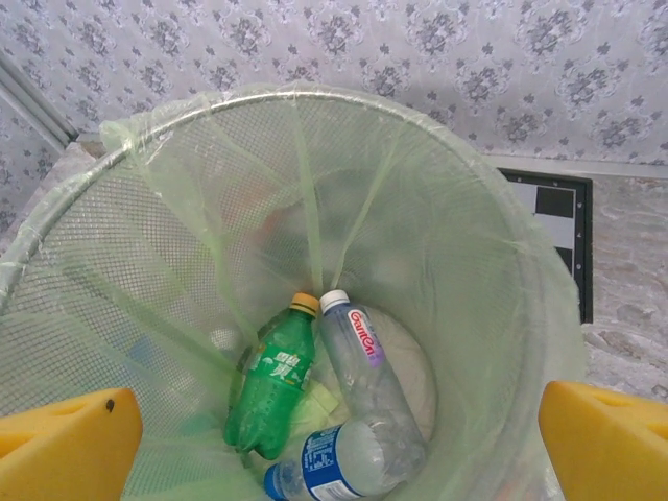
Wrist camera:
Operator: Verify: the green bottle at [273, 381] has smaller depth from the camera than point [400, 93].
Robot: yes
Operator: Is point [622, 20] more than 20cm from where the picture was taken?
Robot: yes
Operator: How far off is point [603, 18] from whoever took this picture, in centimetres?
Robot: The depth is 40.0cm.
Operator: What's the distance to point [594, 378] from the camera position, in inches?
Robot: It's 15.7in away.
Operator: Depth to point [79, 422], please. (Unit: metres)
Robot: Its depth is about 0.074m.
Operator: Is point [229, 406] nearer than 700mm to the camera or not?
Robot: yes
